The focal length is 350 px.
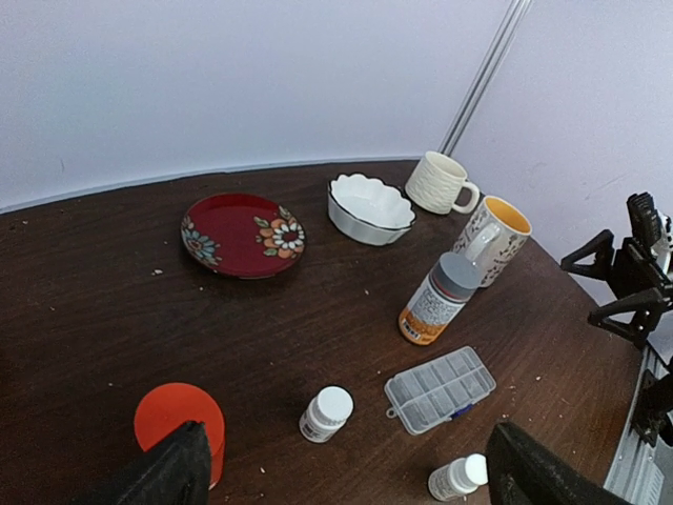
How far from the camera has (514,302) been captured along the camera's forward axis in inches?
21.15

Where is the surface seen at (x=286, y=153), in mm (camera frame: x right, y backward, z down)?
(-110, -622, -201)

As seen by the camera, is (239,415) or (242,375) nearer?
(239,415)

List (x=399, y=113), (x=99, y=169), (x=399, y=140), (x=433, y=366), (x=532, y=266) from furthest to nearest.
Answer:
(x=399, y=140), (x=399, y=113), (x=532, y=266), (x=99, y=169), (x=433, y=366)

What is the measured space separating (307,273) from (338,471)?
0.238 metres

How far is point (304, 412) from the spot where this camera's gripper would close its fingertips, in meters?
0.208

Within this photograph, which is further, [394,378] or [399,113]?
[399,113]

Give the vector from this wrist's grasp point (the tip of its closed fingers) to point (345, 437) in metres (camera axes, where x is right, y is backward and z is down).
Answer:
(-0.002, -0.205, 0.106)

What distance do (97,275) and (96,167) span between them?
0.637 ft

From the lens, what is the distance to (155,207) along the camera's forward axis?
0.425 m

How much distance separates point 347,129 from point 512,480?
67.9cm

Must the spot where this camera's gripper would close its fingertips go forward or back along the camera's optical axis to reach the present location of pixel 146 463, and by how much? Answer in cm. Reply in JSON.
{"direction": "back", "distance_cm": 2.7}

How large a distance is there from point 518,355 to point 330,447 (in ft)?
1.013

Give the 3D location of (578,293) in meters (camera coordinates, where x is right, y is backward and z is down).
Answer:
(0.496, -0.645, 0.064)

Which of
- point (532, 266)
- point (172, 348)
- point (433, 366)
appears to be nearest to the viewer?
point (172, 348)

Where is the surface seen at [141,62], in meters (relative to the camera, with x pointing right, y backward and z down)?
(-0.264, -0.354, -0.258)

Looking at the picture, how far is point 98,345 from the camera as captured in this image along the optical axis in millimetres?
271

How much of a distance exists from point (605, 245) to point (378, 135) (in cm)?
52.3

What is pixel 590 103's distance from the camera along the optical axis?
0.611 m

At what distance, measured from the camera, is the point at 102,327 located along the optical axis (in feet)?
0.937

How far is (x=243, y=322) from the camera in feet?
1.155

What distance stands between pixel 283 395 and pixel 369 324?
0.455 feet

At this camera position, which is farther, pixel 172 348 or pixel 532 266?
pixel 532 266

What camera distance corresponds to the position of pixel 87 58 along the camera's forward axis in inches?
11.92

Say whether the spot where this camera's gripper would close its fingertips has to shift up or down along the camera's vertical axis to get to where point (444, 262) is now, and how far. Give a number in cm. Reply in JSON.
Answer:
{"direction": "up", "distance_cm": 5.4}

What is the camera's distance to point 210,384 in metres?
0.291

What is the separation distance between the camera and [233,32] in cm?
40.3
